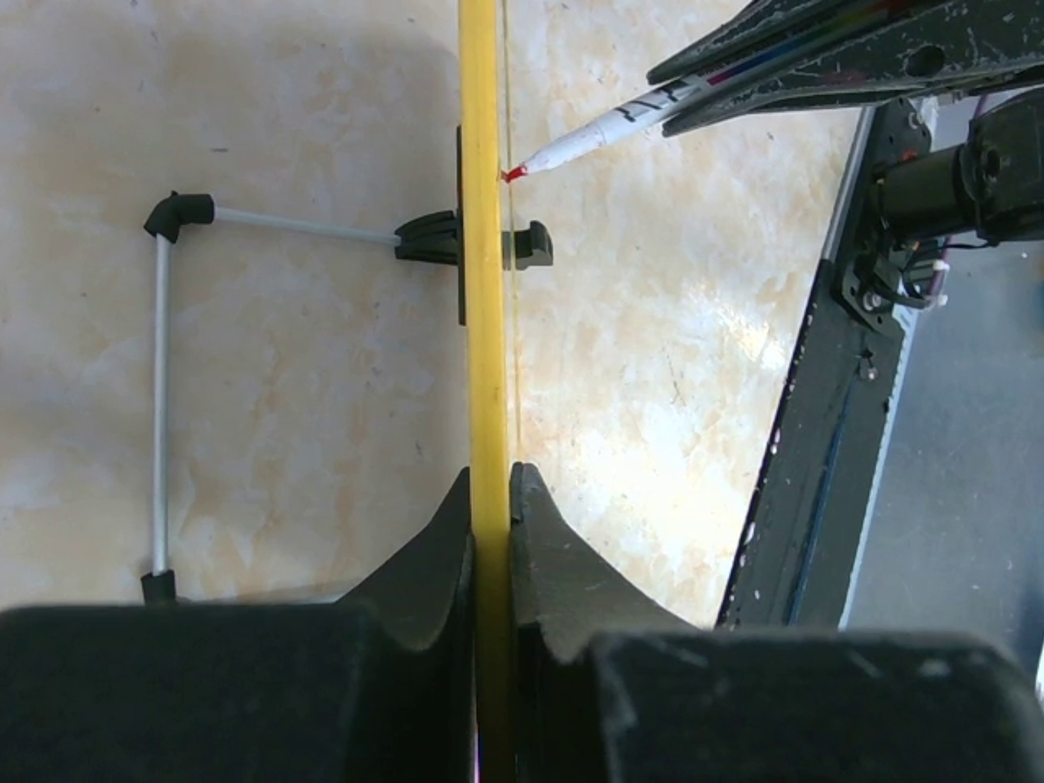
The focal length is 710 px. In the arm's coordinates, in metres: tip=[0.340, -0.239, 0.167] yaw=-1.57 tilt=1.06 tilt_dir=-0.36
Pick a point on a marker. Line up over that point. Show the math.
Marker: at (641, 113)
Where the gripper would land: (289, 468)
Offset right in the image ≈ 0.074 m
Offset up in the image ≈ 0.116 m
Image right, in the arm's axes = (cos(yaw), sin(yaw)) = (cos(-1.57), sin(-1.57)) = (0.001, -1.000)
Image up, in the arm's axes = (-sin(yaw), cos(yaw)) = (1.000, 0.001)
Move = offset right * image right + offset up * image up = 0.074 * (0.001, -1.000) + 0.116 * (1.000, 0.001) = (0.116, -0.074) m
New position = tip + move = (0.340, -0.239) + (0.116, -0.074) = (0.456, -0.313) m
Length of the move = sqrt(0.116^2 + (-0.074)^2) = 0.138 m
Lined up before moving (within 0.02 m)? 0.138 >= 0.02, so no
